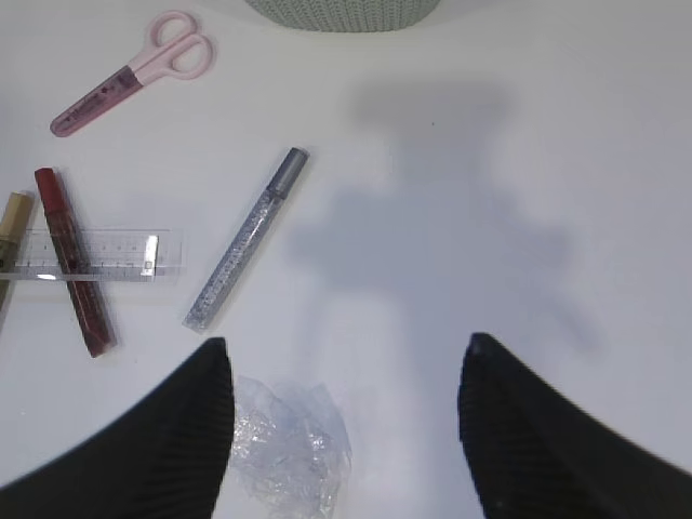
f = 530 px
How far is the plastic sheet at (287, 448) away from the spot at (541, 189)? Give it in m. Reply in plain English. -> As the crow flies, the plastic sheet at (287, 448) to the spot at (541, 189) is 0.215 m.
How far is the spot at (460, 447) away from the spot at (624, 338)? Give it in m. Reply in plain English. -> As the crow flies, the spot at (460, 447) to the spot at (624, 338) is 0.110 m.
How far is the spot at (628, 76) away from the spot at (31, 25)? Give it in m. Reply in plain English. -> As the crow flies, the spot at (628, 76) to the spot at (31, 25) is 0.407 m.
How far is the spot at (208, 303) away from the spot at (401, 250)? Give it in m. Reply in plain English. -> As the crow flies, the spot at (208, 303) to the spot at (401, 250) is 0.122 m.
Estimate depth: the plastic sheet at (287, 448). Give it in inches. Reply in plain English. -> Along the camera's viewing axis, the plastic sheet at (287, 448) is 12.3 in out.
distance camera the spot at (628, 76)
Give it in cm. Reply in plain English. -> From where the picture was taken, the spot at (628, 76) is about 32.6 cm away.
